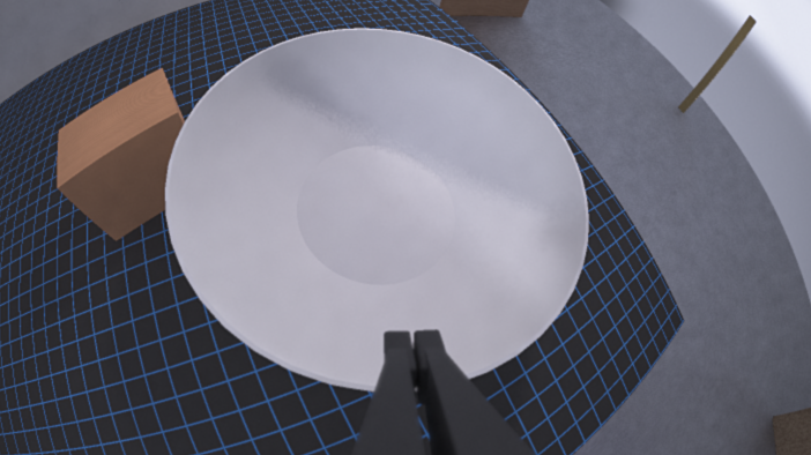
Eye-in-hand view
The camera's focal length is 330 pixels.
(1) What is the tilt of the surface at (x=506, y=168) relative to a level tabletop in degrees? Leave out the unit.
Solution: 42
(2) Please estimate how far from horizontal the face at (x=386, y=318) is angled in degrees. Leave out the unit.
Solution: 29
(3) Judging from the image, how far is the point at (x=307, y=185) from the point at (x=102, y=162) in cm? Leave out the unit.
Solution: 15.5
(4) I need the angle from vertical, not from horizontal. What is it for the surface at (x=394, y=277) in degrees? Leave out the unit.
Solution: 89
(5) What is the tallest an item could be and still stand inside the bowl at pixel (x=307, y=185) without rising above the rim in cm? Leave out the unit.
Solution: 7.5
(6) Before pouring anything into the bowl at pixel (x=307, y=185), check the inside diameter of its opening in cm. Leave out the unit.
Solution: 25.5
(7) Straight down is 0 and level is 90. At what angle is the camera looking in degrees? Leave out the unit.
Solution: 29
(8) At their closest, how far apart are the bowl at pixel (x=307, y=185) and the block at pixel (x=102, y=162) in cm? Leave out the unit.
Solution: 0.9
